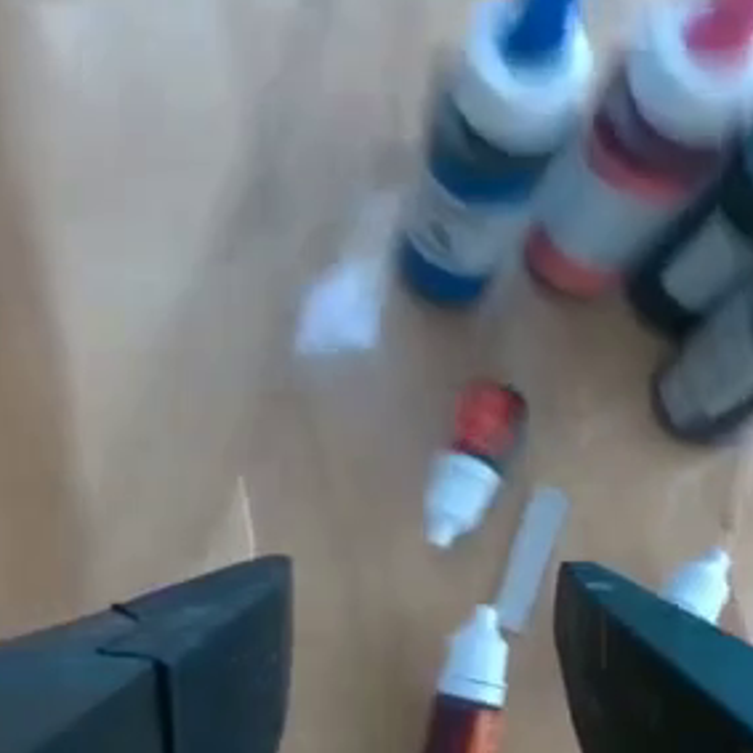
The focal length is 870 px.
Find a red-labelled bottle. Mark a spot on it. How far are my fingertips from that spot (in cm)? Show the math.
Where the fingertips would meet: at (437, 595), depth ≈ 10.9 cm
Red-labelled bottle: at (464, 725), depth ≈ 22.4 cm
Ahead = object depth - fingertip depth = 22.4 - 10.9 = 11.5 cm
Right of the fingertips ≈ 1.8 cm
Down from the fingertips ≈ 5.3 cm
Total distance = √(ahead² + right² + down²) = √(11.5² + 1.8² + 5.3²) = 12.8 cm
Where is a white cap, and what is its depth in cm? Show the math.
Location: (477, 661)
Edge pixels: (469, 697), (492, 607)
Span in pixels = √((492 - 469)² + (697 - 607)²) = 93 px
True span ≈ 2.6 cm
Depth = focal length × true span / span in pixels = 870 × 2.6 / 93 = 24.3 cm
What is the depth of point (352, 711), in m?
0.234
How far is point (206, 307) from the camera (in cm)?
25.9
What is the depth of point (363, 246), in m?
0.268
